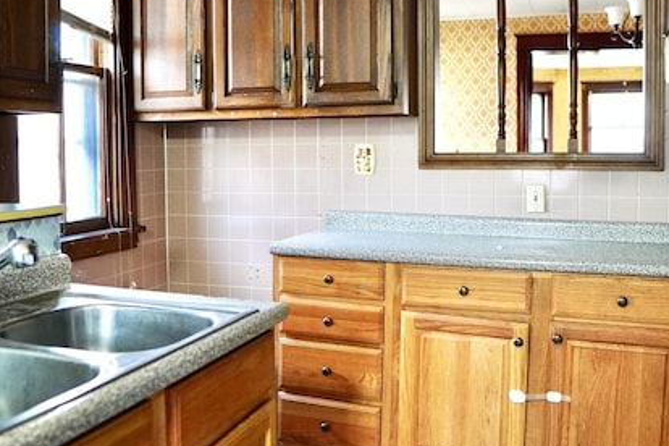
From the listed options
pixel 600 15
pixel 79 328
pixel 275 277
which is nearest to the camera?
pixel 79 328

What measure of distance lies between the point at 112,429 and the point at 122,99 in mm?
2156

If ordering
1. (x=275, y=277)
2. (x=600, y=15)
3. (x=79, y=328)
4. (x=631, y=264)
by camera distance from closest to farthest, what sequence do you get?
(x=79, y=328)
(x=631, y=264)
(x=275, y=277)
(x=600, y=15)

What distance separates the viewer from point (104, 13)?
9.58ft

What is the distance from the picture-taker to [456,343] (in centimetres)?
247

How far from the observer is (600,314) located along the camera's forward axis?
2.33 m

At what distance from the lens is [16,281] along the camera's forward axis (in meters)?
1.74

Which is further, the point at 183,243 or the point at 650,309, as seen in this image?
the point at 183,243

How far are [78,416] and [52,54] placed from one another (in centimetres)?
137

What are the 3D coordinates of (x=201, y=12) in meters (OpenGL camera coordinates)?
(-0.56, 0.88, -2.90)

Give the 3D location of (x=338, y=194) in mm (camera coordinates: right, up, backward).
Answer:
(17, 126, -3127)

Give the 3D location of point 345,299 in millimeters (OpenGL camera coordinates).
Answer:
(37, -278, -2587)

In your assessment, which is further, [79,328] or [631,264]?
[631,264]

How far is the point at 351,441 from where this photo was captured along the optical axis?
2.63m

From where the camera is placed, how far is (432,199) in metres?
3.00

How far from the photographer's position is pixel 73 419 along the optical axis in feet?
3.31

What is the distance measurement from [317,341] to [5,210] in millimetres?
1270

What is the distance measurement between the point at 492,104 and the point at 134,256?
1.96 m

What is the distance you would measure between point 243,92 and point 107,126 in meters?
0.61

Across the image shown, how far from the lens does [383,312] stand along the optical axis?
254 cm

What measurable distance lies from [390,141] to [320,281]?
2.50ft

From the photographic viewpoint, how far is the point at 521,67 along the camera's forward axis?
3543 millimetres

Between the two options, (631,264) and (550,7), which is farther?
(550,7)
